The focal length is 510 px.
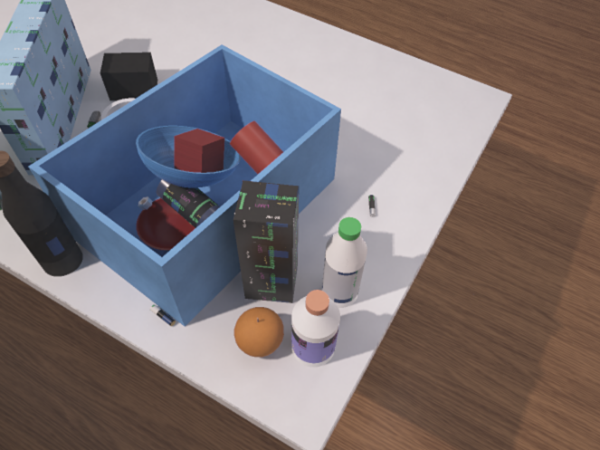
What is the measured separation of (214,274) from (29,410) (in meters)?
0.98

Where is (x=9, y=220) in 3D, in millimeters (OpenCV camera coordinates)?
(-387, -6, 717)

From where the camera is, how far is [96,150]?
80.3cm

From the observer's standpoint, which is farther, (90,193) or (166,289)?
(90,193)

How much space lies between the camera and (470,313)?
1602mm

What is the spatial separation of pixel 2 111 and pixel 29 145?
74 millimetres

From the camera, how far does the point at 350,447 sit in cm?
136.4

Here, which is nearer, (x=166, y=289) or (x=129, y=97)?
(x=166, y=289)

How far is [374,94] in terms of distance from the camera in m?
1.10

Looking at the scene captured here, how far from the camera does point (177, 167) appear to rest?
0.82 m

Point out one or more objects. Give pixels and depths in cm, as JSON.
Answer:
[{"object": "box", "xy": [267, 240], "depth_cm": 66.9}, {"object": "cylinder", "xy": [255, 147], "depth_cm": 79.6}, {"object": "bottle", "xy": [33, 217], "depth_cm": 71.7}, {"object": "cube", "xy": [198, 151], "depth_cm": 78.7}]

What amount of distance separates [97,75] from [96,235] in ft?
1.69

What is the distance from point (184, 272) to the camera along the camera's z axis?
2.273 feet

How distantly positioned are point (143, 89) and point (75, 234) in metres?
0.36

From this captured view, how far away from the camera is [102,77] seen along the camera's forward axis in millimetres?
1025

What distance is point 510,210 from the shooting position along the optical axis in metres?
1.86

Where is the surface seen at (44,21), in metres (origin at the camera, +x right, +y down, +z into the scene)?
(-0.436, -0.349, 0.913)

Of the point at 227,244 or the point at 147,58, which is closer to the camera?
the point at 227,244
